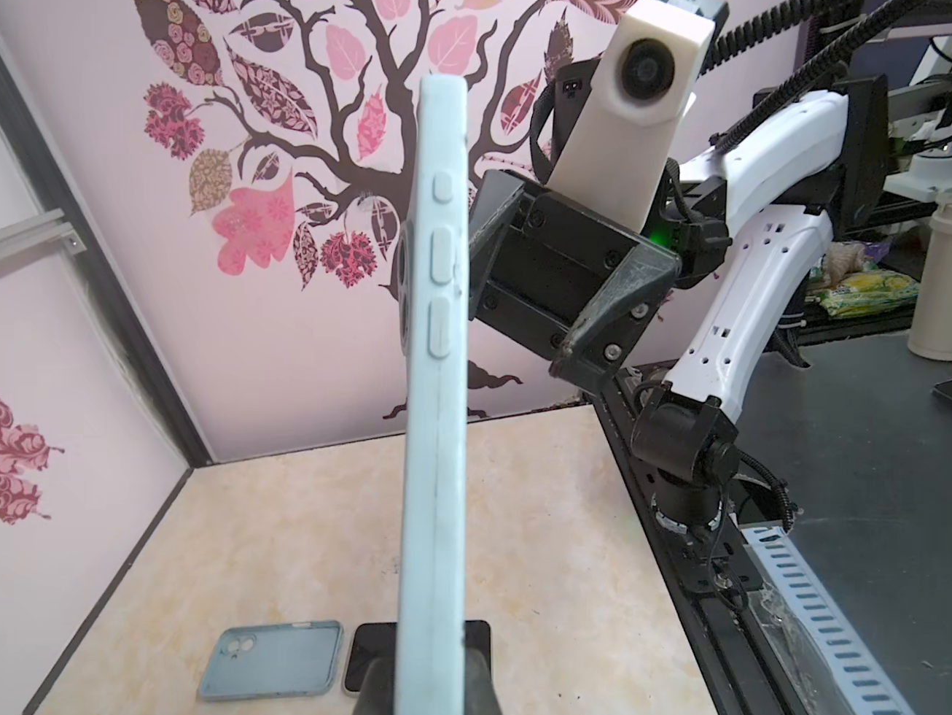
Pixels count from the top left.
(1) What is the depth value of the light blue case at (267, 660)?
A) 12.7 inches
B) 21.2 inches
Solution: B)
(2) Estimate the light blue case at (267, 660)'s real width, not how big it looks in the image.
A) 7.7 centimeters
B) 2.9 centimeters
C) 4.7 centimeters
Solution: A)
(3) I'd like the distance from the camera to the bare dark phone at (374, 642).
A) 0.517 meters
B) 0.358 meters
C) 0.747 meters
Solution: A)
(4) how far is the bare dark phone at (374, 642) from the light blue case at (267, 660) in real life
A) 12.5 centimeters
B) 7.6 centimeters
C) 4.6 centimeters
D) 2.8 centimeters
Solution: A)
